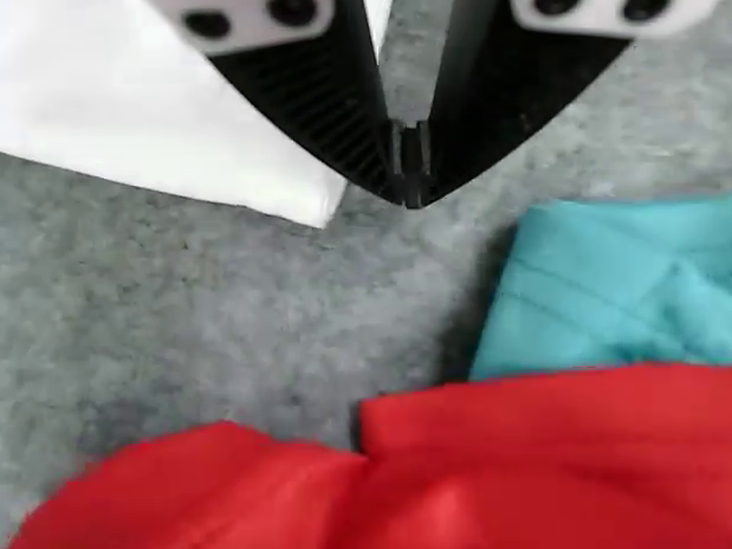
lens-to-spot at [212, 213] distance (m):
0.133
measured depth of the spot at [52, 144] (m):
0.136
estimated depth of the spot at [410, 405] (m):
0.112
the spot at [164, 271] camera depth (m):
0.132
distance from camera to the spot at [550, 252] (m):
0.107
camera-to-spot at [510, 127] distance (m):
0.099
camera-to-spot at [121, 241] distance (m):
0.133
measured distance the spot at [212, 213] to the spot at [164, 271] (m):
0.018
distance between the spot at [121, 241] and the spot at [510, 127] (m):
0.095
